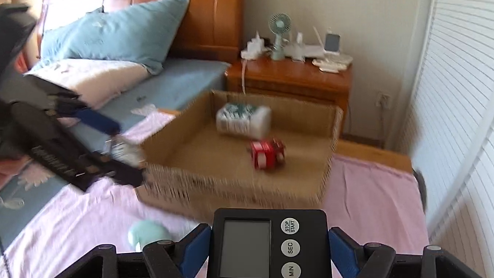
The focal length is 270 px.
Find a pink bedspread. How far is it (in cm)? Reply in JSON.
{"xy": [373, 201], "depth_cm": 38.1}
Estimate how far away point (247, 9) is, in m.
1.159
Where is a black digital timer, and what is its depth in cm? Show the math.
Location: (278, 252)
Edges: (209, 250), (329, 252)
Size in pixels = √((329 − 209)² + (252 − 250)²) = 120 px
True size ≈ 5.4 cm
Distance from the camera = focal length × true size / size in pixels = 270 × 5.4 / 120 = 12.2 cm
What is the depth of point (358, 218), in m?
0.355
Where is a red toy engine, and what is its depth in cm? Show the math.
Location: (268, 154)
Edges: (251, 156), (284, 153)
Size in pixels = √((284 − 251)² + (156 − 153)²) = 33 px
True size ≈ 4.7 cm
Distance from the camera = focal length × true size / size in pixels = 270 × 4.7 / 33 = 38.5 cm
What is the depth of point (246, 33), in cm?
122.4
